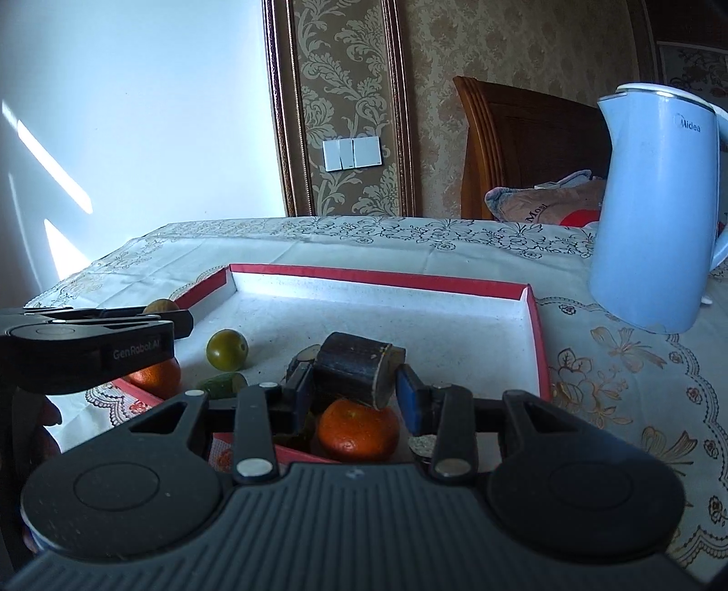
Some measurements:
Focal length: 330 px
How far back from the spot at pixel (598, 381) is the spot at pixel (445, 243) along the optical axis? 26.9 cm
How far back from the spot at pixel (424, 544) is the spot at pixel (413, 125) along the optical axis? 97.3 cm
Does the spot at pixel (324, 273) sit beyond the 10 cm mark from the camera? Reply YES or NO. YES
